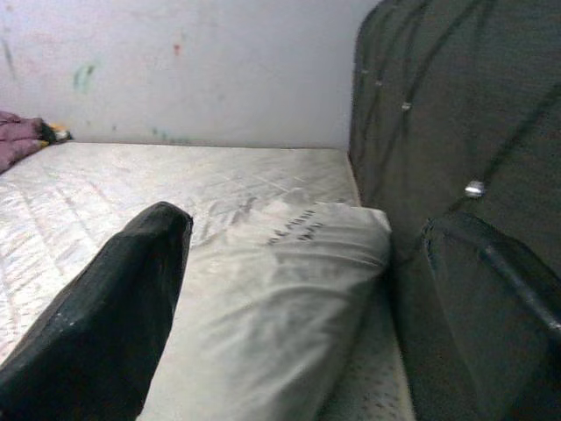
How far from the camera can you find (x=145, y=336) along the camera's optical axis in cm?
7.2

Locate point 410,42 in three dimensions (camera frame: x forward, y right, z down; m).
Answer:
(0.607, 0.221, -0.282)

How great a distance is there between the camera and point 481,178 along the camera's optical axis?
0.338 meters

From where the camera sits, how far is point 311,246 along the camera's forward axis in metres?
0.572

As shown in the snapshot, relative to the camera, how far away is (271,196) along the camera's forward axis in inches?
43.25

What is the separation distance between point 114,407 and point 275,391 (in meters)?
0.357

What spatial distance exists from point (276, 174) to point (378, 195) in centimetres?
51.0

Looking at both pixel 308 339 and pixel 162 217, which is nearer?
pixel 162 217

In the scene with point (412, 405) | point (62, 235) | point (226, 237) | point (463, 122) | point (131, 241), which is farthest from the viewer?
point (62, 235)

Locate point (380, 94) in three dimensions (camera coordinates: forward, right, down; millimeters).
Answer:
(827, 231, -263)

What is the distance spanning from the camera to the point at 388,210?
0.702 m

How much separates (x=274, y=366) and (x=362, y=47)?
1.056m

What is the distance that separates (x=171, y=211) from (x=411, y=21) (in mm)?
679

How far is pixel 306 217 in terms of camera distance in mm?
652

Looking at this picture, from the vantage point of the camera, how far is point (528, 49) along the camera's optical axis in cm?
28.2

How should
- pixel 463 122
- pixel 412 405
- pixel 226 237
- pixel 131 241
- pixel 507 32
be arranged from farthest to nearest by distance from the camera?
pixel 226 237 > pixel 412 405 > pixel 463 122 > pixel 507 32 > pixel 131 241

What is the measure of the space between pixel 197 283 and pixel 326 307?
18.7 centimetres

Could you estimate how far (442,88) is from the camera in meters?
0.450

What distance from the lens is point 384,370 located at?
541mm

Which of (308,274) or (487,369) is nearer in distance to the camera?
(487,369)

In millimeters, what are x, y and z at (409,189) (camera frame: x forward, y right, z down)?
(566, 204, -30)

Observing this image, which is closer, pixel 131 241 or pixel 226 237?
pixel 131 241

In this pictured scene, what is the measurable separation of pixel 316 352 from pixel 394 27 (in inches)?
25.89
